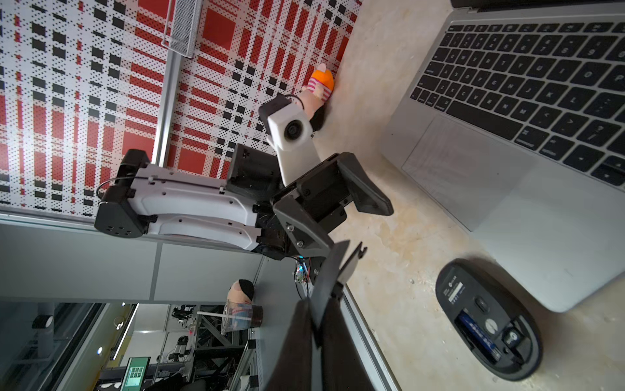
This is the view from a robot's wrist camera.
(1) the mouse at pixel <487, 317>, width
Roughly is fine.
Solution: 2 inches wide.
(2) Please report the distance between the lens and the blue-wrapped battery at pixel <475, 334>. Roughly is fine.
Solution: About 8 inches from the camera.
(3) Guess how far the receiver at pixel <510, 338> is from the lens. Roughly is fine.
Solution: Roughly 7 inches from the viewpoint.
